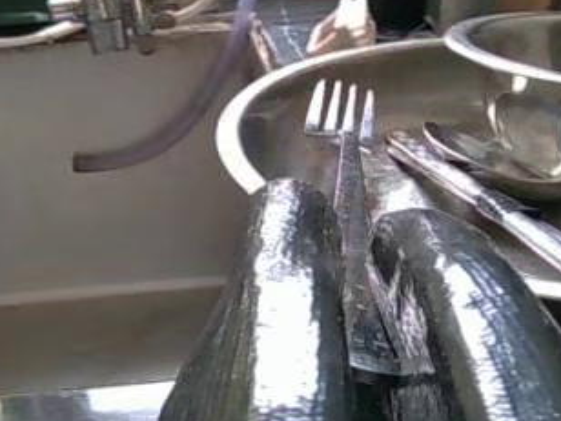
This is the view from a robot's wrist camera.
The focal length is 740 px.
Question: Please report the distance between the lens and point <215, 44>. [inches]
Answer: 21.3

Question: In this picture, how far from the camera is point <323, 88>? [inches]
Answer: 10.5

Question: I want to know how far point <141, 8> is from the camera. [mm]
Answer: 422

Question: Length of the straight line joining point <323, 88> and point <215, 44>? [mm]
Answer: 294

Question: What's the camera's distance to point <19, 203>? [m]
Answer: 0.583

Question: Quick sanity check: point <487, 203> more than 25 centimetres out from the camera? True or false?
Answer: False.

